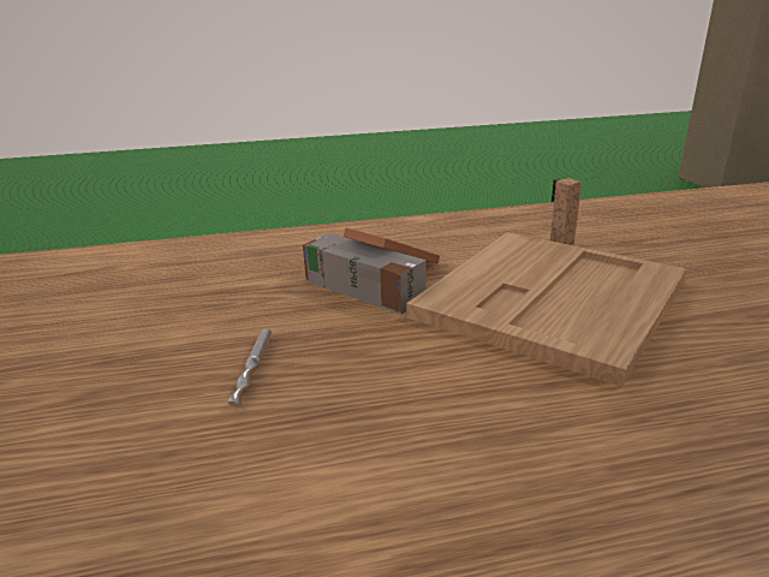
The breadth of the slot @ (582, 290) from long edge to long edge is 4.8 centimeters.
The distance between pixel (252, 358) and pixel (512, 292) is 19.4 centimeters.
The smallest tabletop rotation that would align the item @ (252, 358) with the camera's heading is 3°.
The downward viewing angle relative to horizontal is 26°.
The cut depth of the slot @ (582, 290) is 0.6 centimeters.
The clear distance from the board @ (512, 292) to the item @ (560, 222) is 1.5 centimeters.
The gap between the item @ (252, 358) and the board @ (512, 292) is 9.6 centimeters.
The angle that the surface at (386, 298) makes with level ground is 90°.
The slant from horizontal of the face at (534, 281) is 0°.
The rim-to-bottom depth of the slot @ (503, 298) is 0.4 centimeters.
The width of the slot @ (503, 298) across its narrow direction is 2.1 centimeters.
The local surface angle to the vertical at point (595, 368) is 0°.
